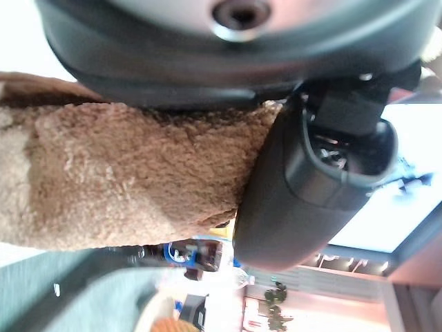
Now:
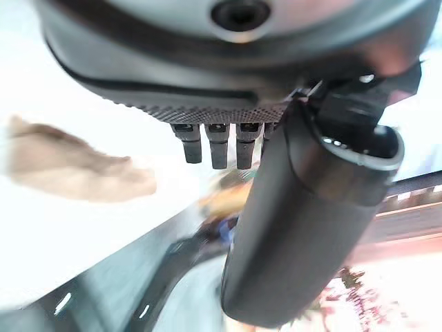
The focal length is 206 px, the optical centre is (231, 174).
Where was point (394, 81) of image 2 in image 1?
on the gripper
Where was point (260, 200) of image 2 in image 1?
moved
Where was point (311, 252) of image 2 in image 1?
on the gripper
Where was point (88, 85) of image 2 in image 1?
on the gripper
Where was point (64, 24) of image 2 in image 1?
on the gripper
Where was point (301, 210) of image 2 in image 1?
on the gripper
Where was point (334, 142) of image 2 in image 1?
on the gripper
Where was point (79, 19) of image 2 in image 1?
on the gripper
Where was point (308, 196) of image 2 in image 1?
on the gripper
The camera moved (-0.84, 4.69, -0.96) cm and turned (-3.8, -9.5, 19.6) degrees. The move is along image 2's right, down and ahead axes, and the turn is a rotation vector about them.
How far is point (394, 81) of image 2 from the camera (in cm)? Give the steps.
Same point in image 1: it moves with the camera, so can't triangulate
Depth ≈ 5.2 cm
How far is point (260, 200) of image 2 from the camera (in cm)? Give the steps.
Same point in image 1: it moved, so can't triangulate
Depth ≈ 7.7 cm
